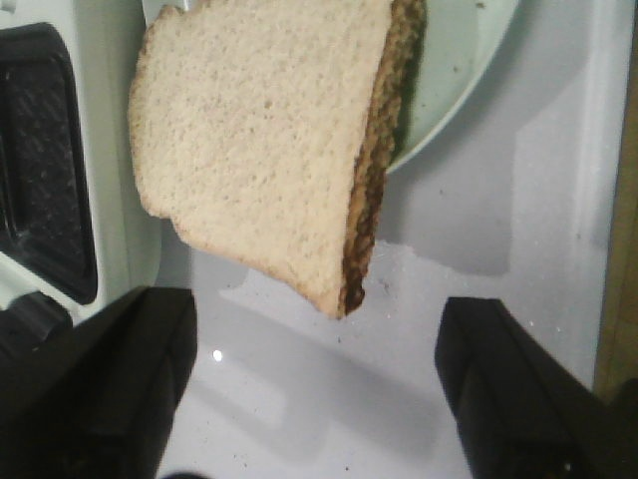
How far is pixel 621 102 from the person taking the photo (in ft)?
0.453

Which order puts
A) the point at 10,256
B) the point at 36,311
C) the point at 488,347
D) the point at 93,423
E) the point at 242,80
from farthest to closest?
the point at 10,256 > the point at 36,311 > the point at 242,80 > the point at 488,347 > the point at 93,423

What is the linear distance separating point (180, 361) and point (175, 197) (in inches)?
5.29

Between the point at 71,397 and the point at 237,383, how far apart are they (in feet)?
0.734

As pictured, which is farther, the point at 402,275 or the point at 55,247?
the point at 55,247

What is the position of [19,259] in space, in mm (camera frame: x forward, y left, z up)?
(321, 196, -28)

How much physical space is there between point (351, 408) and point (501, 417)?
16.5 centimetres

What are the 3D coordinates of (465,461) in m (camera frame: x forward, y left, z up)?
(0.191, -0.056, -0.095)

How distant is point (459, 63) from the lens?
157mm

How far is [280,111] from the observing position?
179 millimetres

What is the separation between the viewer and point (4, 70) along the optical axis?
286 millimetres

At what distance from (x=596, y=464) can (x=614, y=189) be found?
99mm

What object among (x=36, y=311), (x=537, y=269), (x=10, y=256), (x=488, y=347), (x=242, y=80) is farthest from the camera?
(x=10, y=256)

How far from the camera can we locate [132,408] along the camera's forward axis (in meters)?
0.072

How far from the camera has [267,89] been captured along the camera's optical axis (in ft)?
0.603

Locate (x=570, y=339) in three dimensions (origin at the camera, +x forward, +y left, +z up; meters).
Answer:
(0.158, -0.080, -0.039)

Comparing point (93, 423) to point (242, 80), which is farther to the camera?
point (242, 80)

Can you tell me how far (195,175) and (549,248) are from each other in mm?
141

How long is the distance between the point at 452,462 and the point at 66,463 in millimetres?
170

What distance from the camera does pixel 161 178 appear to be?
8.91 inches

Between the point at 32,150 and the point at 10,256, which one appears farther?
the point at 10,256

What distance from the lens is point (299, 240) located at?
0.559 feet

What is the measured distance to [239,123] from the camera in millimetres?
194
